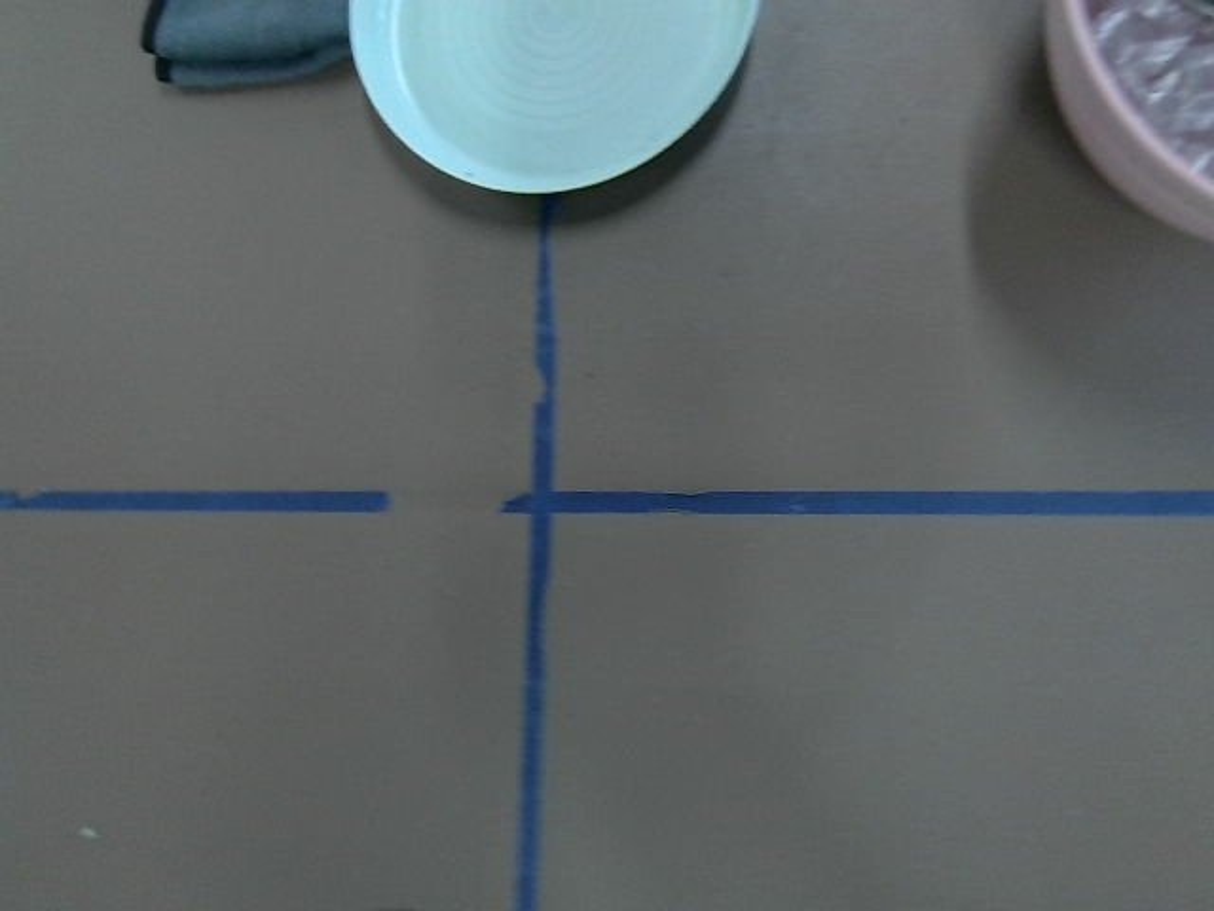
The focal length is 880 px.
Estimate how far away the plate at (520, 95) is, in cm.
40.6
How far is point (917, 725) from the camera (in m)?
0.366
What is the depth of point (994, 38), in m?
0.378
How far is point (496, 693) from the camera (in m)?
0.395
